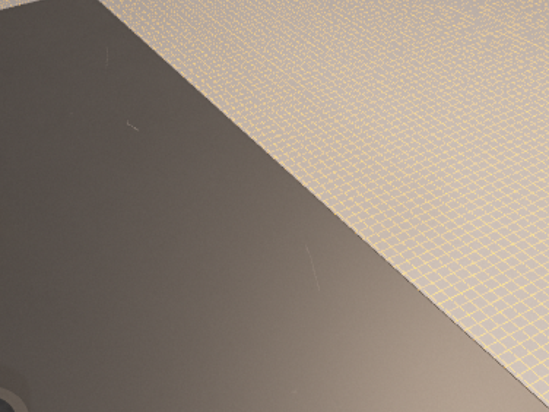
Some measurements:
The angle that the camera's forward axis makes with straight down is 53 degrees.
